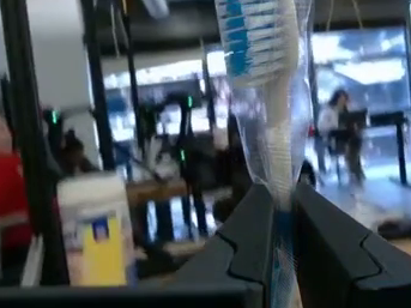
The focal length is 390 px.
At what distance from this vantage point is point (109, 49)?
12.422 ft

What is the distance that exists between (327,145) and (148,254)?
3.630 m

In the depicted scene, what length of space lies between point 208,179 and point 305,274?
54.0 cm

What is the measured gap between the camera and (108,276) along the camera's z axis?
639mm

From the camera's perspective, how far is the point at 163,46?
174.75 inches

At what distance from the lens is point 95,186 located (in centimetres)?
63.8

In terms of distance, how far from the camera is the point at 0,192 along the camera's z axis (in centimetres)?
206.3

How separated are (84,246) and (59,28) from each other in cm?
358.8

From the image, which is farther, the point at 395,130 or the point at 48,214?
the point at 395,130

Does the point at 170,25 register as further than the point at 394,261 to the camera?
Yes

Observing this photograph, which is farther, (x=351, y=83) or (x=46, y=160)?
(x=351, y=83)

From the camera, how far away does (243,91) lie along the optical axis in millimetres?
97

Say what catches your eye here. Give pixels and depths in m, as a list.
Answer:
- wrapped blue-bristled toothbrush (255, 8): 0.090 m

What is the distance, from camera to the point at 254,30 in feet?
0.302

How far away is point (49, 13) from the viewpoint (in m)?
3.767

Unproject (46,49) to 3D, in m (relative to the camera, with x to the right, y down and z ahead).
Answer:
(-1.470, -0.977, 3.781)

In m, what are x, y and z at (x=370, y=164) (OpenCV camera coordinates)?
(1.945, 0.127, 4.403)

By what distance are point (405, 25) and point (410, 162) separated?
1665mm
